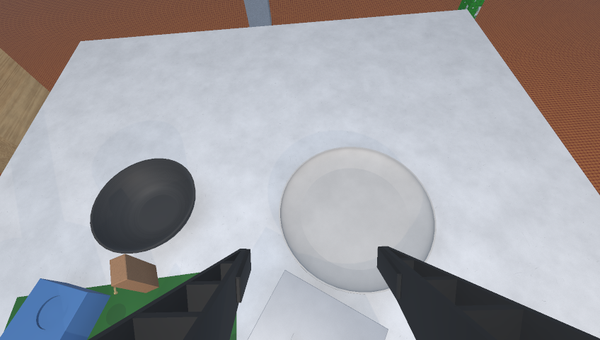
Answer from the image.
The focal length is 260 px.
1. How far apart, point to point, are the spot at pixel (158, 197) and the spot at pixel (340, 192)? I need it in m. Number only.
0.32
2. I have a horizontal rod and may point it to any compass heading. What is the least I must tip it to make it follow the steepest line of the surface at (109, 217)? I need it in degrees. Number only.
54
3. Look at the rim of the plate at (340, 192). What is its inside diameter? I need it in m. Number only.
0.24
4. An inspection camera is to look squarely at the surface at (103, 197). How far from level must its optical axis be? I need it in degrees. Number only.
19
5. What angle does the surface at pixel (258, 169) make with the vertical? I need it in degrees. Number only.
90
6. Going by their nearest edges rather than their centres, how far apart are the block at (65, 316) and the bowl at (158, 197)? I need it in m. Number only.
0.06
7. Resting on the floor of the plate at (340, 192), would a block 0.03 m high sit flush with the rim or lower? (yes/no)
no
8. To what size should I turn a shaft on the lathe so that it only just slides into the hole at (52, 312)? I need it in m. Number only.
0.04
